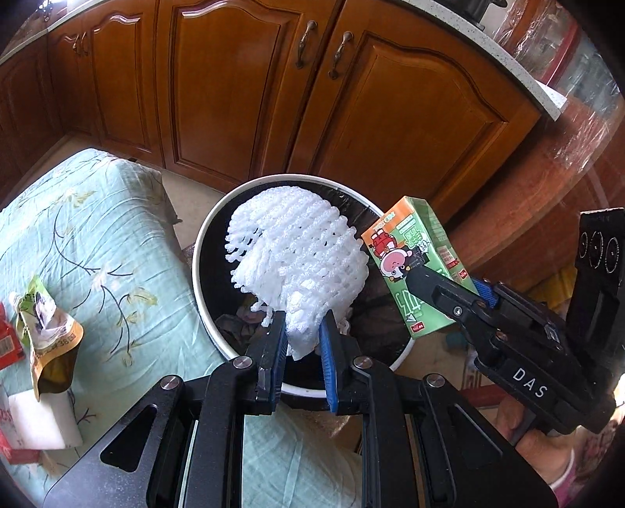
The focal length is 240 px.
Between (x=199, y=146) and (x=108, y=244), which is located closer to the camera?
(x=108, y=244)

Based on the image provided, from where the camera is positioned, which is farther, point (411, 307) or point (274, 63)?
point (274, 63)

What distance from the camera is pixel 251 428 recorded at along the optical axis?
141 millimetres

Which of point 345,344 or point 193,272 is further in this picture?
point 193,272

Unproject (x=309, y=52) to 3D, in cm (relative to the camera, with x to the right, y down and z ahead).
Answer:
(1.8, -40.4, 34.9)

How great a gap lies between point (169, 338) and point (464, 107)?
0.588m

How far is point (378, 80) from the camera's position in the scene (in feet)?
1.195

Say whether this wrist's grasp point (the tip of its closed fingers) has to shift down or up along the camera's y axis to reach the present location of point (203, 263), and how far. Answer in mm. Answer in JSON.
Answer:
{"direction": "up", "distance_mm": 30}

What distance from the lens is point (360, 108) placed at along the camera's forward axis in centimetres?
43.0

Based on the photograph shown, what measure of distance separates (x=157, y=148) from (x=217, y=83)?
397 mm

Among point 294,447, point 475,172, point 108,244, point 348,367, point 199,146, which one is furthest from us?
point 199,146

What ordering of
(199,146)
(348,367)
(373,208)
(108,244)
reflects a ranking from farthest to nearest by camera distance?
(199,146)
(373,208)
(108,244)
(348,367)

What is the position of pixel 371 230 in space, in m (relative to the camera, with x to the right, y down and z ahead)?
(0.049, -0.018, 0.162)

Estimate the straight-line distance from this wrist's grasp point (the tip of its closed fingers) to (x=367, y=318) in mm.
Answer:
161

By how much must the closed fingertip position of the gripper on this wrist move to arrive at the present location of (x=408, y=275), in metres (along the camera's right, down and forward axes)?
(0.064, -0.024, 0.004)

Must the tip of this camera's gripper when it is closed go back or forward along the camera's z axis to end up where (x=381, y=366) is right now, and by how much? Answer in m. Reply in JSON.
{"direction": "back", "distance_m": 0.055}

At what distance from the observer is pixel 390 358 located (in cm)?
17.5

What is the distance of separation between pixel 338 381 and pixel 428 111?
0.516 metres

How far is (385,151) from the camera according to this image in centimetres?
49.4

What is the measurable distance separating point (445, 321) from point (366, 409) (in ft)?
0.305

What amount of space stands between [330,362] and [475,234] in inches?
25.75

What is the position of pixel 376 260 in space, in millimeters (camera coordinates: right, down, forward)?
(53, 3, 162)

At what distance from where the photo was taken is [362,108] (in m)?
0.428

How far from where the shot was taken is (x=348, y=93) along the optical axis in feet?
1.353

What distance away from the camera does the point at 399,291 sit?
150mm

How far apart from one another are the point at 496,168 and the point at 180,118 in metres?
0.858

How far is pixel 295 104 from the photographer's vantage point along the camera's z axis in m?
0.462
